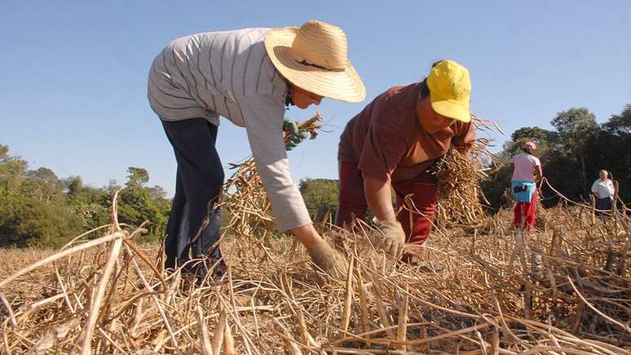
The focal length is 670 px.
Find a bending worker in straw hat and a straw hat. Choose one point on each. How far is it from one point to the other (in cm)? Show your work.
Bending worker in straw hat: at (253, 106), depth ≈ 255.2 cm
Straw hat: at (315, 60), depth ≈ 262.8 cm
Offset across the image ≈ 30.4 cm
Depth offset = 262.8 − 255.2 = 7.6 cm
Straight-line distance = √(offset across the image² + depth offset²) = √(30.4² + 7.6²) = 31.3 cm
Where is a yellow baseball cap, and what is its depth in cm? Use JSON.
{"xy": [450, 90], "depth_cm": 278.3}
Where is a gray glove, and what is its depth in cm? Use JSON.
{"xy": [328, 259], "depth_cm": 259.8}
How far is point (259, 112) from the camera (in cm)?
255.1
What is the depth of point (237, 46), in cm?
267.8
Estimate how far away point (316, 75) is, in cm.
261.2
